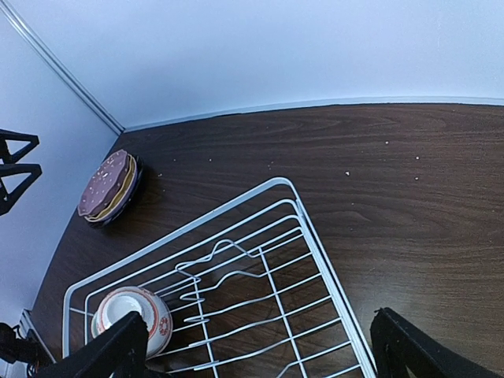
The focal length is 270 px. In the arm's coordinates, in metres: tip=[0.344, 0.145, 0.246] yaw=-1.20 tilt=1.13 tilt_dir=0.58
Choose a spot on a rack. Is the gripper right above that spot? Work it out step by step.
Rack: at (273, 244)
Where the gripper would land: (341, 348)
Error right in the picture ≈ -0.077 m
Error up in the picture ≈ 0.156 m
Picture right, in the arm's axes = (cos(yaw), sin(yaw)) = (cos(-1.20), sin(-1.20)) = (0.362, -0.932)
Picture up, in the arm's axes = (-sin(yaw), cos(yaw)) = (0.932, 0.362)
Move = error right × picture right + error up × picture up = -0.077 × (0.362, -0.932) + 0.156 × (0.932, 0.362) = (0.118, 0.128) m
Goal = tip + move = (0.344, 0.145) + (0.118, 0.128) = (0.462, 0.273) m
Distance to move = √(0.118² + 0.128²) = 0.174 m
Lined up (within 0.02 m)? 0.174 ≥ 0.02, so no
